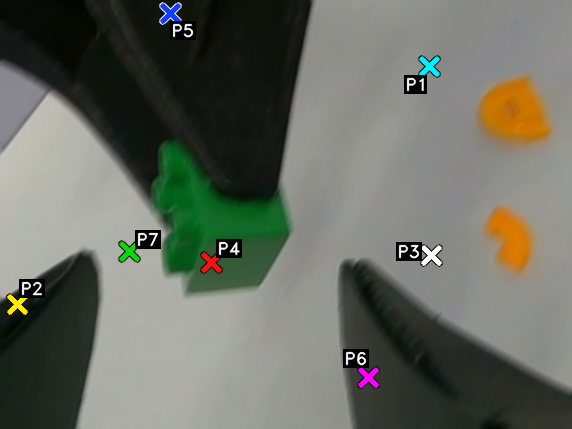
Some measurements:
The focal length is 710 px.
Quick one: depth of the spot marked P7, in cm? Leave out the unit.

53.0

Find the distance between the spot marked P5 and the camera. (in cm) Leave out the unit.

16.1

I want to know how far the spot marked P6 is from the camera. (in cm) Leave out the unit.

12.1

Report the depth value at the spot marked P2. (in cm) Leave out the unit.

11.3

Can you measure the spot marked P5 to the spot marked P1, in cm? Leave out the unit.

41.0

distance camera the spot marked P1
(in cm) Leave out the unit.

54.3

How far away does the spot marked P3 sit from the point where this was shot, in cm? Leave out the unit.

46.6

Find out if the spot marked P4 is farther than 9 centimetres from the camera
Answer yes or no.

Yes.

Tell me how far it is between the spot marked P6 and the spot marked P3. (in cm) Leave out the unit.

35.3

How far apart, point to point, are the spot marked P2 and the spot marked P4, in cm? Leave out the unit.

5.1

